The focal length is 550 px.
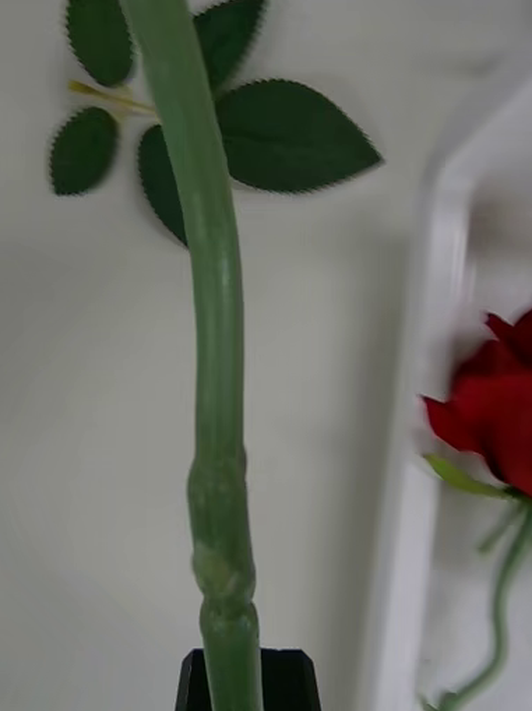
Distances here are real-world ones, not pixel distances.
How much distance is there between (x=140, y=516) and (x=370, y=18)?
0.793 feet

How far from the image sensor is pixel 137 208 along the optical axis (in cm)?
25.9

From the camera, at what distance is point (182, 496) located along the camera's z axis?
247 millimetres

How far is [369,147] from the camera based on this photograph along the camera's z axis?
0.779 feet

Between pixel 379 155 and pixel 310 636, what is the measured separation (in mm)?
209

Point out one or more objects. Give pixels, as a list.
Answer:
- rose stem [208,365]

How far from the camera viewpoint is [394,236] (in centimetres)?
23.8

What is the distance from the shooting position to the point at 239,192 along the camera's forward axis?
25.1 cm

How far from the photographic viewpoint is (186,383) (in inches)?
9.82

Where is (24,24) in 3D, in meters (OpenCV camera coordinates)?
(-0.120, -0.164, 0.275)

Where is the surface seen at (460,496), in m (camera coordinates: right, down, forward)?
(0.077, 0.056, 0.218)

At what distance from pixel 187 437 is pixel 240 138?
5.24 inches

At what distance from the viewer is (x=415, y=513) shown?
0.621 feet

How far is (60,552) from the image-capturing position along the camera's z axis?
0.255 meters

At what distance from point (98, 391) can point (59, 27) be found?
17.9 cm
